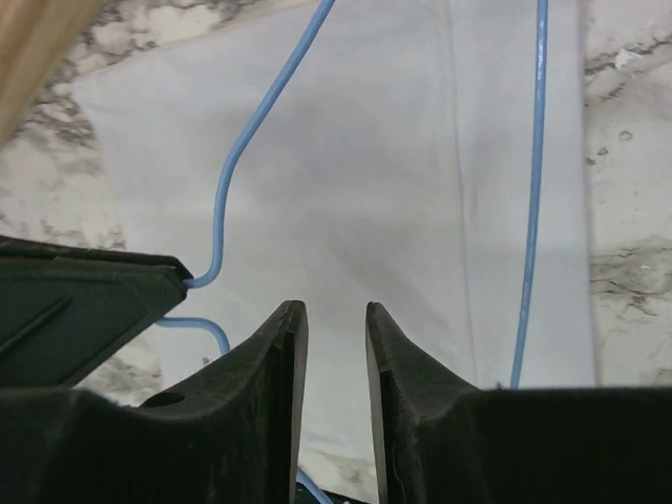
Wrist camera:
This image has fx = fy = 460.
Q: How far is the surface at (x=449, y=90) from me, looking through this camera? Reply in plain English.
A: It's about 10.0 in away.
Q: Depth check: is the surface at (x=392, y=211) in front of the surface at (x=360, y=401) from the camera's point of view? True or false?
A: true
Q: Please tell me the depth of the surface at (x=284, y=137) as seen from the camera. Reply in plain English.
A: That's 12.1 in.
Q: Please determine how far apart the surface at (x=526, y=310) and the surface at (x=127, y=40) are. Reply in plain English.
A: Approximately 13.5 in.
